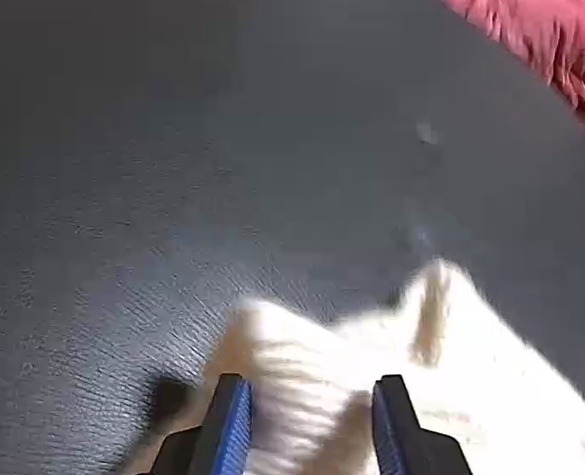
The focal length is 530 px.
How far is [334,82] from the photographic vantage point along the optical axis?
28.3 centimetres

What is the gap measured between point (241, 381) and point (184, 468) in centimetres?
3.4

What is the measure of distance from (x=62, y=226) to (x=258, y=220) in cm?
7.6

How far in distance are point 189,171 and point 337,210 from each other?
6.7cm

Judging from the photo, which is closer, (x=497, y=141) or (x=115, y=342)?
(x=115, y=342)

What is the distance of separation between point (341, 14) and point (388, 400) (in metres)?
0.29

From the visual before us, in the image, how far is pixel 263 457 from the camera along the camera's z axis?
0.13 meters

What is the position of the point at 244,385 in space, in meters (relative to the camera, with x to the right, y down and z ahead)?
(-0.011, 0.034, 0.119)

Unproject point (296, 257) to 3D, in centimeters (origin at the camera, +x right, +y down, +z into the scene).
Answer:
(0.2, 0.8, 20.5)

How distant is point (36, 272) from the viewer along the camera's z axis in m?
0.15

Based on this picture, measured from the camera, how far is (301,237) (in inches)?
8.34

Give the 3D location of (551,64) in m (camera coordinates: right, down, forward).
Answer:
(0.434, -0.296, 0.779)

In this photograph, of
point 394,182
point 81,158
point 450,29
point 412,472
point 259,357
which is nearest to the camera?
point 412,472

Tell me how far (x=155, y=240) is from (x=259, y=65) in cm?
12.5

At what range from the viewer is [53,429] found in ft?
0.43

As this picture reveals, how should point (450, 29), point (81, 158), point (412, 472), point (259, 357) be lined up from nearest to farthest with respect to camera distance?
point (412, 472), point (259, 357), point (81, 158), point (450, 29)

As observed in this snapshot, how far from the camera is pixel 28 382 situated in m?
0.13

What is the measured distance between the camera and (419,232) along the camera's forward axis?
0.25 m

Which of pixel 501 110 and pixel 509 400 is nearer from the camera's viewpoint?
pixel 509 400

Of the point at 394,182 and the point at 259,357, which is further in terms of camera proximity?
the point at 394,182

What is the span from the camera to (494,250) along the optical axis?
0.878 feet

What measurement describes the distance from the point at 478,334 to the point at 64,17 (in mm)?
233

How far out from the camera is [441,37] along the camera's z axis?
0.40m
